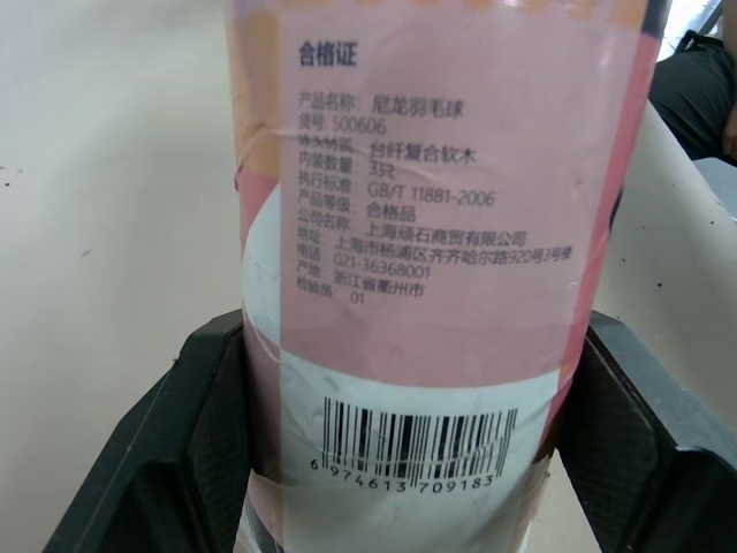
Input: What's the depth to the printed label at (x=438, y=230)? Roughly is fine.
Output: approx. 5 cm
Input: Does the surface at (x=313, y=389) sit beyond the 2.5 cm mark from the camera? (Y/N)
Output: Y
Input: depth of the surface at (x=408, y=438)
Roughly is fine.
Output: approx. 6 cm
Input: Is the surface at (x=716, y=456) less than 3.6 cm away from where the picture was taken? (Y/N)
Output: N
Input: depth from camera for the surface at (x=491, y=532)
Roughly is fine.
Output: approx. 7 cm
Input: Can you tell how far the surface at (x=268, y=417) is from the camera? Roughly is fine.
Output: approx. 7 cm
